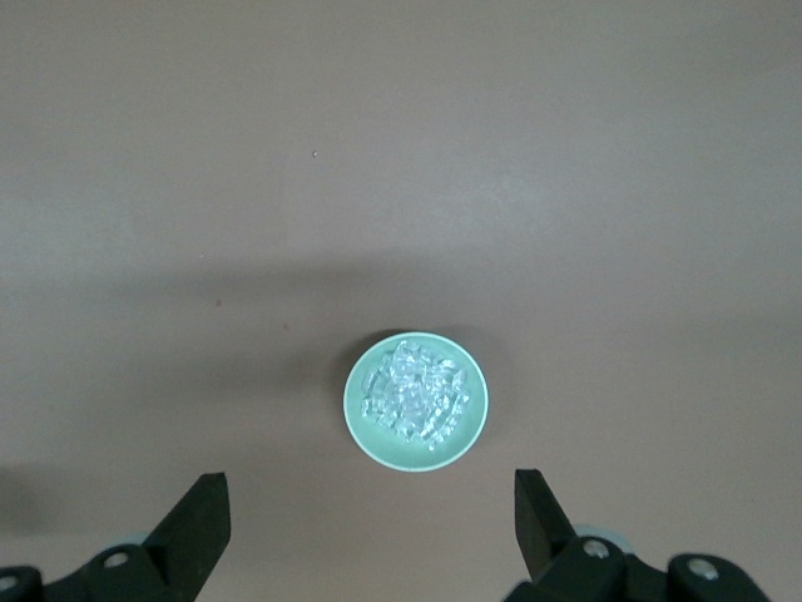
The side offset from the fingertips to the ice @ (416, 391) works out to 2.6cm right.
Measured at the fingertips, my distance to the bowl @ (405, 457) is 32.7cm.
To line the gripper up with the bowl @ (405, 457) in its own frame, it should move 1.5cm right and 12.8cm down.
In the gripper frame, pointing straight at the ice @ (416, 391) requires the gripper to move down.
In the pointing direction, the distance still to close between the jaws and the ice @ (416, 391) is 31.0cm.
